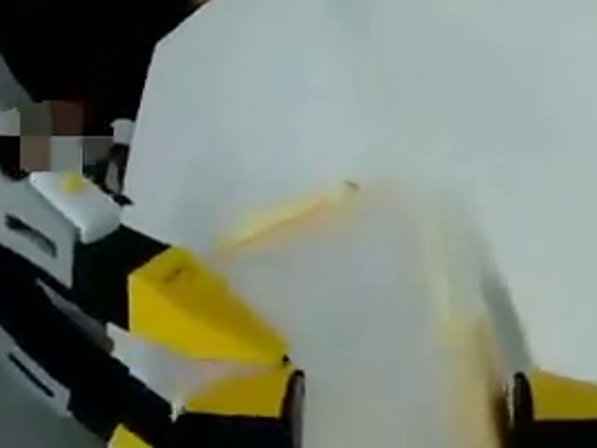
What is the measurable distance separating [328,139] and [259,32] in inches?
6.59

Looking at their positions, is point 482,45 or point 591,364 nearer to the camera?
point 591,364

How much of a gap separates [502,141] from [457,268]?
6.5 centimetres

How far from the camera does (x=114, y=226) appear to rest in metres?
0.14

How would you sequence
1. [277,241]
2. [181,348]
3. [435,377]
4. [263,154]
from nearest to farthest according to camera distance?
[181,348] < [435,377] < [277,241] < [263,154]

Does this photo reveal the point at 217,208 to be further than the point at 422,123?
Yes

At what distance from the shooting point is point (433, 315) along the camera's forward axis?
19.1 cm

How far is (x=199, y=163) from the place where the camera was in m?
0.35

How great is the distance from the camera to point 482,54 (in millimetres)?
228

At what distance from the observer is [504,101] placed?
0.21 metres

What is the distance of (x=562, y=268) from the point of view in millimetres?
163

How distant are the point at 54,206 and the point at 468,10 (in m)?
0.25

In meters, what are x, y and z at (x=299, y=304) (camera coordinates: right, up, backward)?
(0.000, -0.041, -0.236)

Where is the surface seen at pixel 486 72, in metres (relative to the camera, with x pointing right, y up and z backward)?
(0.098, 0.079, -0.222)

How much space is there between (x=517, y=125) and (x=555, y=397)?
150mm

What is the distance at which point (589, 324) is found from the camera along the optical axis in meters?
0.15

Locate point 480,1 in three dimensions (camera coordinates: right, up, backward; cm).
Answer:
(10.8, 13.5, -24.5)

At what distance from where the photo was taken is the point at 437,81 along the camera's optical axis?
240mm

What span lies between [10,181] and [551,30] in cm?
25.7

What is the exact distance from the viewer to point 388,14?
0.952 feet

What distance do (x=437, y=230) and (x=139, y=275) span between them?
13.5cm

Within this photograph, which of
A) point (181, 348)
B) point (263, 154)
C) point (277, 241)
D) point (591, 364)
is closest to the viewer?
point (181, 348)
